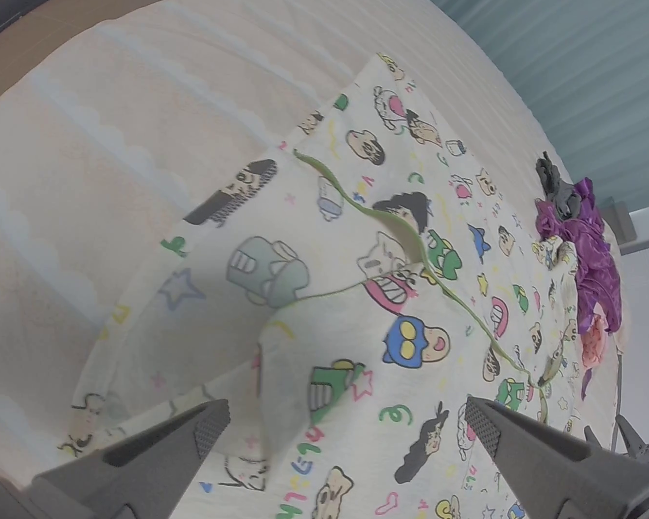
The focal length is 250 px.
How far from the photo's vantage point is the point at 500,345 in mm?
217

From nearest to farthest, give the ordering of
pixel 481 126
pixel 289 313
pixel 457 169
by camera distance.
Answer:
pixel 289 313 < pixel 457 169 < pixel 481 126

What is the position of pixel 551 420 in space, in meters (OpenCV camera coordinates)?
(0.339, 0.239, 0.243)

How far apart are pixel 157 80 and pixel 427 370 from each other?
0.990 feet

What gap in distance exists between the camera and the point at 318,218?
164 millimetres

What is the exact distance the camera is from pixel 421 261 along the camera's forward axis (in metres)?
0.19

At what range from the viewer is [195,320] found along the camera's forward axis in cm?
11.7

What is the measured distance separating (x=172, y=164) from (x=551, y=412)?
21.10 inches

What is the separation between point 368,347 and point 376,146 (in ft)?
0.57

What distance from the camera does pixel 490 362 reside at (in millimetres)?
204

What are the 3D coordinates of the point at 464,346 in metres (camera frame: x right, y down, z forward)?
(0.122, 0.075, 0.192)

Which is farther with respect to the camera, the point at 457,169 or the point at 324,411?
the point at 457,169

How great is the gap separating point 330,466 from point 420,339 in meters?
0.11

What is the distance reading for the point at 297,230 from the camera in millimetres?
155

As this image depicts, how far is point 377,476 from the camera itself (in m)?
0.13

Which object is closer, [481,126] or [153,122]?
[153,122]

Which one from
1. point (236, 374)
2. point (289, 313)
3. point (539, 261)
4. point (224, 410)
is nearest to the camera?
point (224, 410)

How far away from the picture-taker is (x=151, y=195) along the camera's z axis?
0.13 metres

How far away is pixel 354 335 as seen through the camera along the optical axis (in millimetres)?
152

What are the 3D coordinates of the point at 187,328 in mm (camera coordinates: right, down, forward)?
(-68, 33, 114)

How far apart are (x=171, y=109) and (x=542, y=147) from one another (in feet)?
3.50

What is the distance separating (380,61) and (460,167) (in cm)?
16.8

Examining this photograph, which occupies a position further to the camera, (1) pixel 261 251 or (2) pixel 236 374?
(1) pixel 261 251
